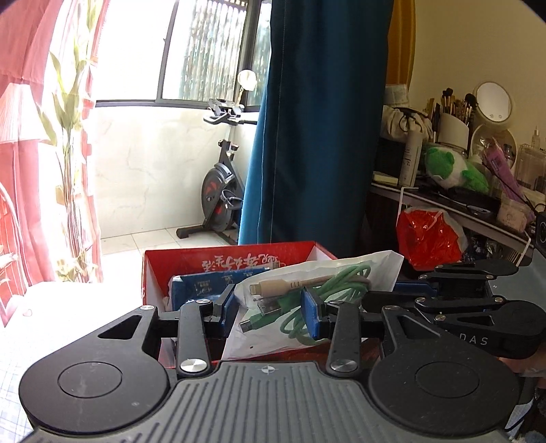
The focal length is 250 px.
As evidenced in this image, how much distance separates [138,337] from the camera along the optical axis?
0.232 feet

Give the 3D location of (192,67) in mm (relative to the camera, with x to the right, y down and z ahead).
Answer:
(-649, -1391, 1791)

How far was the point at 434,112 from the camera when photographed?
28.70 inches

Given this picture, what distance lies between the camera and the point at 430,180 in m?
0.605

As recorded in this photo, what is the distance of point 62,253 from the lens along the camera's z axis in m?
0.559

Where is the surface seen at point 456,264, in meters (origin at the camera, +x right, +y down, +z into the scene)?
(0.177, 0.033, 0.192)

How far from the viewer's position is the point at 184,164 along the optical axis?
76.28 inches

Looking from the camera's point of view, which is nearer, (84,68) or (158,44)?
(84,68)

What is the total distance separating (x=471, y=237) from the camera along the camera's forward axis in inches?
19.10

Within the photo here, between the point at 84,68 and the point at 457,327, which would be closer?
the point at 457,327

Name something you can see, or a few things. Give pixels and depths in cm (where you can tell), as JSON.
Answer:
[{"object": "clear cable bag", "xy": [275, 335]}, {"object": "red box", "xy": [191, 258], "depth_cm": 38.9}]

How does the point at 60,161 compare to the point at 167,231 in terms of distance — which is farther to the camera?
the point at 167,231

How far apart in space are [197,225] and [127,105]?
3.853 ft

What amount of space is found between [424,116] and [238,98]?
1766 millimetres

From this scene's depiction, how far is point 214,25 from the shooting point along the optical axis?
1719 mm

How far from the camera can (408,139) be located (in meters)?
0.569

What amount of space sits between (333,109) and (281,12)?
0.801ft

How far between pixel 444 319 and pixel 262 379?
14.1 cm
